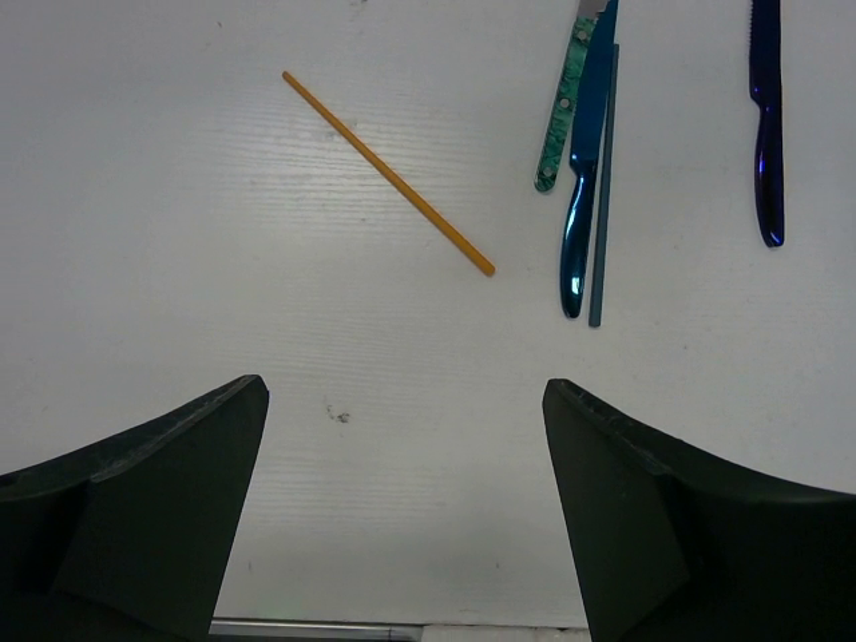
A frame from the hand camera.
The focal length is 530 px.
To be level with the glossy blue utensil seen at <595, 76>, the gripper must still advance 26.0 centimeters.
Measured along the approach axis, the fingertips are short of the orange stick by 20.0 centimeters.
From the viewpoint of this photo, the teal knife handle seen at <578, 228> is 34.0 centimeters away.
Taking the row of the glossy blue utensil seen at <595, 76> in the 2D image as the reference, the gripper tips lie below it.
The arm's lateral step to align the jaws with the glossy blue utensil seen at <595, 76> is 11.6 centimeters right.
